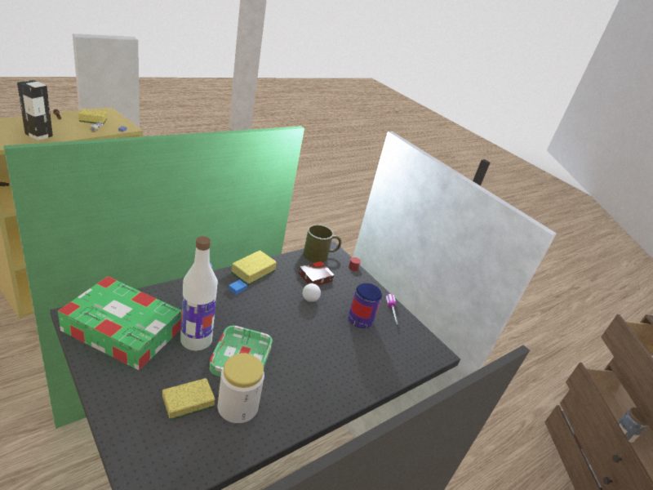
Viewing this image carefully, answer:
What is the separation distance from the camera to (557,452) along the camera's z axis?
2.224 metres

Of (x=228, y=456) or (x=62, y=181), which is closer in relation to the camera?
(x=228, y=456)

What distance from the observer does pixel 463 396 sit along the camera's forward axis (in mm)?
1054

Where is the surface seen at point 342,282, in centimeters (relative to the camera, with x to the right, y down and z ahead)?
(5.0, 11.8, 151.1)

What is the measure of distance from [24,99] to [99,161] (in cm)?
78.6

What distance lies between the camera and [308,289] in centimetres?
137.9

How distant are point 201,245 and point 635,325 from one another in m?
1.828

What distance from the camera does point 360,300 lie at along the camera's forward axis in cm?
130.8

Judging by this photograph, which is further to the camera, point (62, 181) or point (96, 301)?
point (62, 181)

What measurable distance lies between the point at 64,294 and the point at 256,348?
74.3 cm

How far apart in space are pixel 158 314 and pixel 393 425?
61.0cm

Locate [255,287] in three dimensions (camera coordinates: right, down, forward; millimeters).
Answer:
(-206, 123, 1413)

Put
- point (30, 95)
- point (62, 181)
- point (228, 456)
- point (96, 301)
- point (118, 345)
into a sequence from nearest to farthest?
point (228, 456), point (118, 345), point (96, 301), point (62, 181), point (30, 95)

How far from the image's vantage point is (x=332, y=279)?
1500 millimetres

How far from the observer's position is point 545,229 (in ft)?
3.939

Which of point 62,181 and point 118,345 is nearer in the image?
point 118,345

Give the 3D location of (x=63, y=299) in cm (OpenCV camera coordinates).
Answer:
(-84.2, 17.4, 155.0)

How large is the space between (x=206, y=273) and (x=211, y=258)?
2.529ft

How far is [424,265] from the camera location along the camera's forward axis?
155.0cm

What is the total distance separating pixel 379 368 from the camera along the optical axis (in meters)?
1.246

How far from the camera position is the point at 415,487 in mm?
1274

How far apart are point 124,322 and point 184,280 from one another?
18.2 centimetres

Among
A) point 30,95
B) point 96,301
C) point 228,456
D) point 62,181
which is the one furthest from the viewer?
point 30,95
